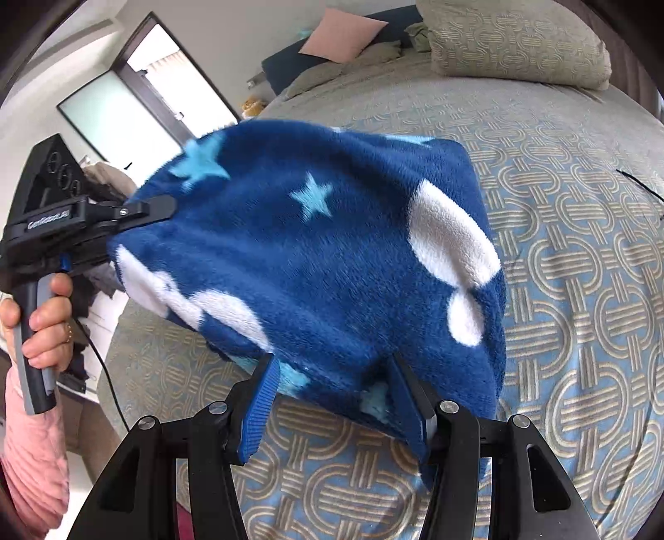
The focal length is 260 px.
Question: Estimate depth: the surface at (509, 458). Round it.
Answer: 2 inches

Question: How far does the surface at (321, 465) lie from the point of view of this shot? Round it.
Answer: 7 inches

Question: What's the camera's distance to the surface at (428, 402)? Round it.
Answer: 3 inches

Question: Which one's nearer, the surface at (543, 205) or the surface at (437, 117)?
Answer: the surface at (543, 205)

